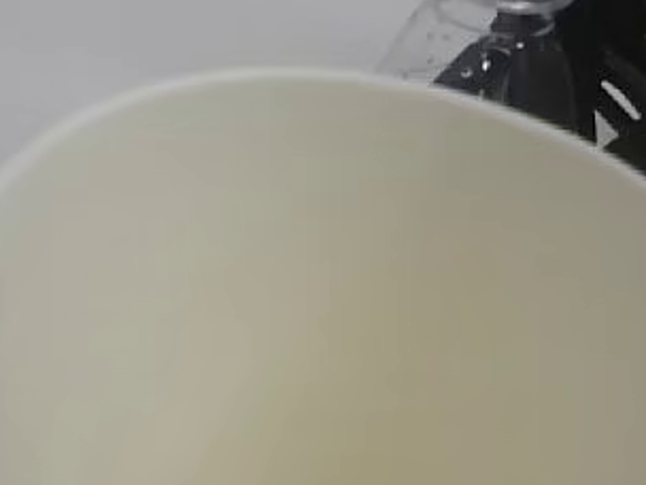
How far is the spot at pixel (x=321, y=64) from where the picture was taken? Approx. 52.8 centimetres
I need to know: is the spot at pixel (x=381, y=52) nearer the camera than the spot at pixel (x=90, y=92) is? No
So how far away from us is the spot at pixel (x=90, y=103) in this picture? Approx. 46.9 centimetres
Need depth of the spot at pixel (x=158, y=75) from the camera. Approx. 49.8 centimetres
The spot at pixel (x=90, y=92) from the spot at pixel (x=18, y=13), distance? Approx. 8.7 centimetres
